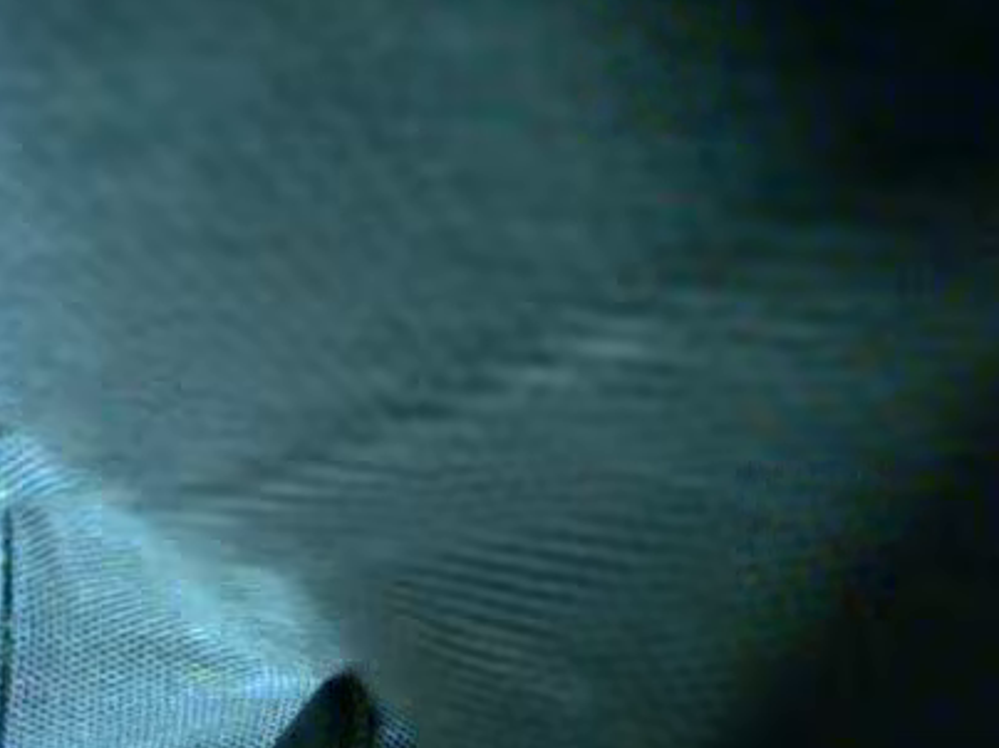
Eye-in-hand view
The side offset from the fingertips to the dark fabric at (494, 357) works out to 0.009 m to the right.
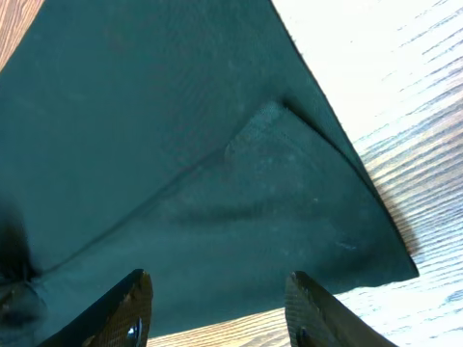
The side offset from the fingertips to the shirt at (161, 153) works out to 0.047 m to the left.
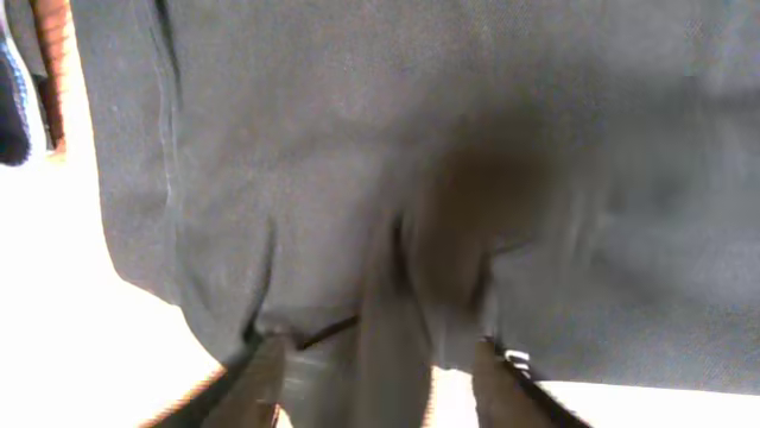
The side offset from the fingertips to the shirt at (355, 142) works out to 0.010 m to the left.
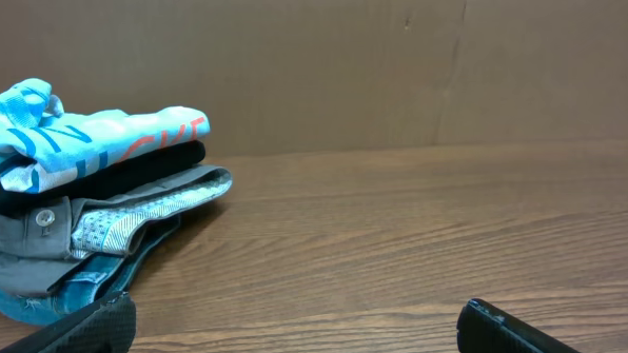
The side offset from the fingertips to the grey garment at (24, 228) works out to 0.226 m to the left.
